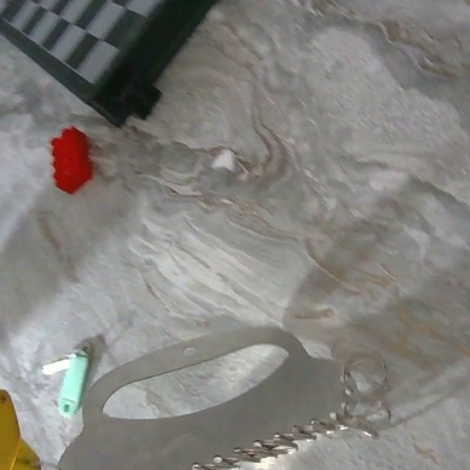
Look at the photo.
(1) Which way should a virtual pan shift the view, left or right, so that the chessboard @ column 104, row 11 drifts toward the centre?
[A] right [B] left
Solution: [B] left
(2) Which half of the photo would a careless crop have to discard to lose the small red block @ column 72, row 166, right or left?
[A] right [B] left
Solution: [B] left
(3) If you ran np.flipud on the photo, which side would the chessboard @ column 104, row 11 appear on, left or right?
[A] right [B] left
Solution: [B] left
